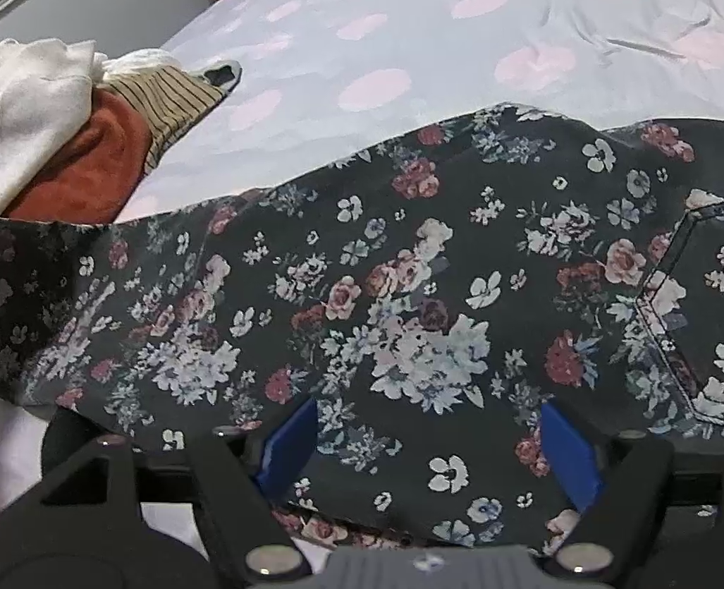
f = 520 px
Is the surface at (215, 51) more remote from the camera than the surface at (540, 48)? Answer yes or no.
yes

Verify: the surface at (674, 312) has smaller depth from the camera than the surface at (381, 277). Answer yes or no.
yes

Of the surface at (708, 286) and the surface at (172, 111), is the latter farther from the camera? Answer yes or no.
yes

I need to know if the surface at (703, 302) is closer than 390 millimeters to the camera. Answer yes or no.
yes

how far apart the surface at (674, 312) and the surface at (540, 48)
288 millimeters

